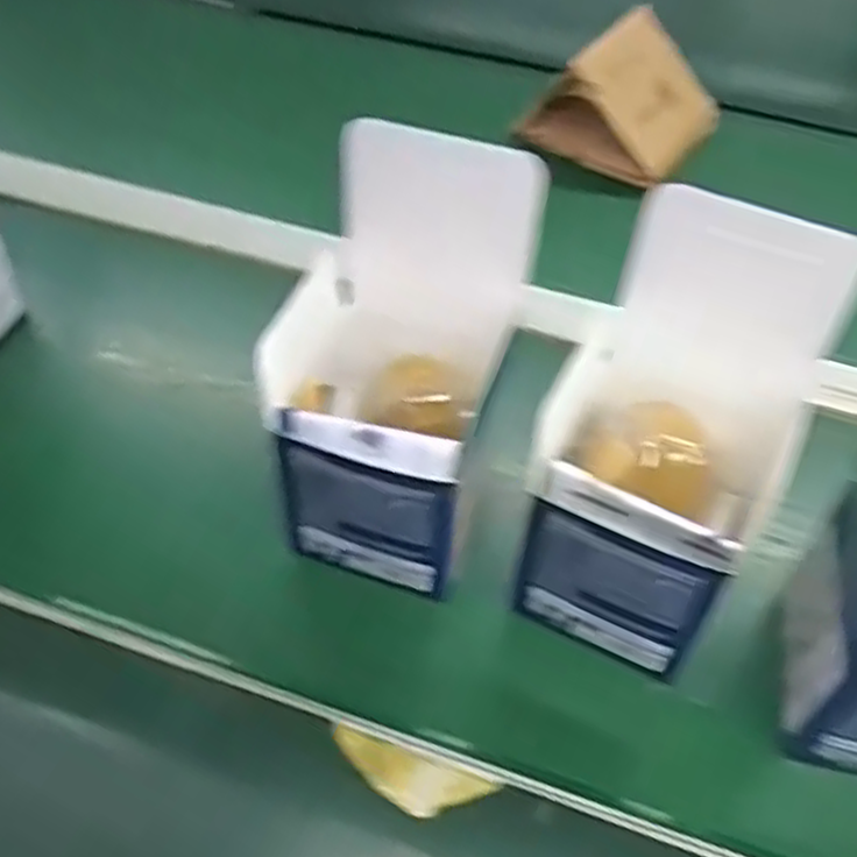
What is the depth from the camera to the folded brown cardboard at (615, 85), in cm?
62.9
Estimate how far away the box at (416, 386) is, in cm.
38.0
